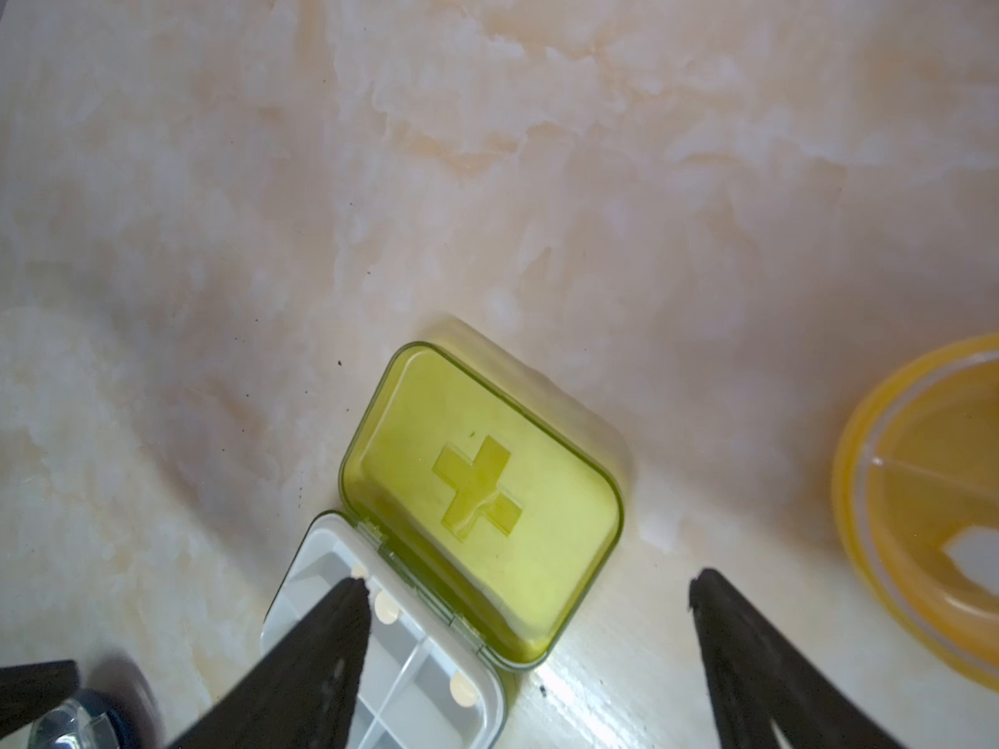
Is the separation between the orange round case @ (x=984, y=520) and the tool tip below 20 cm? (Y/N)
Y.
